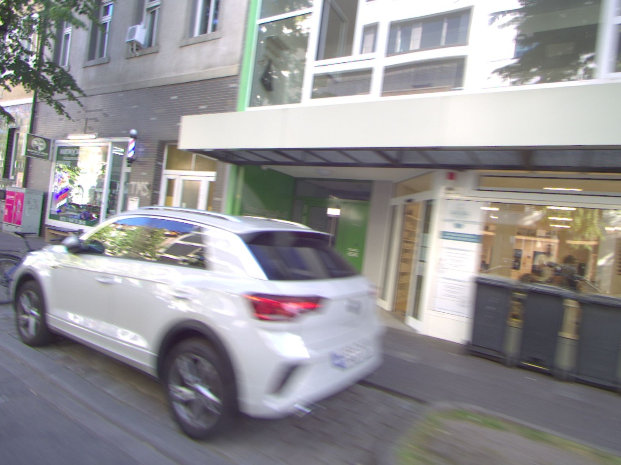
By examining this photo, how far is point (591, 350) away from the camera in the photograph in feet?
14.1

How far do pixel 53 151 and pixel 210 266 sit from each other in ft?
43.1

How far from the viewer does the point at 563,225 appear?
42.5ft

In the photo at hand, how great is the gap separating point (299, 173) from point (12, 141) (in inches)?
496

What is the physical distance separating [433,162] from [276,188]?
444cm

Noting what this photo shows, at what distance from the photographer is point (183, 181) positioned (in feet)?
32.5

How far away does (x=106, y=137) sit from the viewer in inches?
449

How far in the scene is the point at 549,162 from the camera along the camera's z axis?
4.96m

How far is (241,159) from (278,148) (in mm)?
1691

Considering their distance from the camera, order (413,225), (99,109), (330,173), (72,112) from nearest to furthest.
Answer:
(330,173)
(413,225)
(99,109)
(72,112)

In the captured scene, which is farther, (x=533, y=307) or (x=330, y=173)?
(x=330, y=173)

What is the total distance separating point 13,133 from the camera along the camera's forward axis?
15364 mm

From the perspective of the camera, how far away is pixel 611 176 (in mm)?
4902

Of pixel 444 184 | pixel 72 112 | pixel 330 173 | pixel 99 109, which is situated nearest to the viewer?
pixel 444 184

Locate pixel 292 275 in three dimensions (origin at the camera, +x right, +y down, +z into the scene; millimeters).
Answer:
(-126, 290, 2662)

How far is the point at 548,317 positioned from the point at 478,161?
7.50ft

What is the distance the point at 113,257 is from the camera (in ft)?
11.2

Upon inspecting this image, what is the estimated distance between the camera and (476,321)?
491cm

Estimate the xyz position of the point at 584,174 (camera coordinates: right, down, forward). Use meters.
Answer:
(3.74, -0.76, 5.08)

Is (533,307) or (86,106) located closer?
(533,307)

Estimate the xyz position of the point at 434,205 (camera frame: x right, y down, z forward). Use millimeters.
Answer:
(2090, -445, 6364)

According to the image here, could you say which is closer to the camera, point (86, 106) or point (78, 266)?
point (78, 266)

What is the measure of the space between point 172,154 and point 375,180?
218 inches
